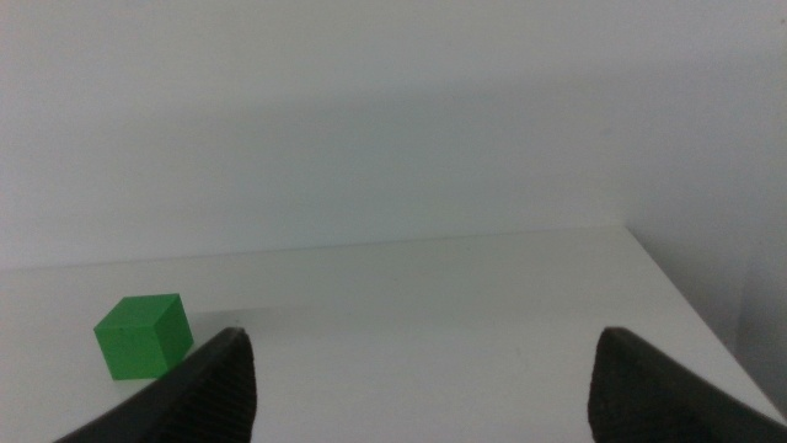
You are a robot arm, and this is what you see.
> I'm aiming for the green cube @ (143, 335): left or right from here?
left
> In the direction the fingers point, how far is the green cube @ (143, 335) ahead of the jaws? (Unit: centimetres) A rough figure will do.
29
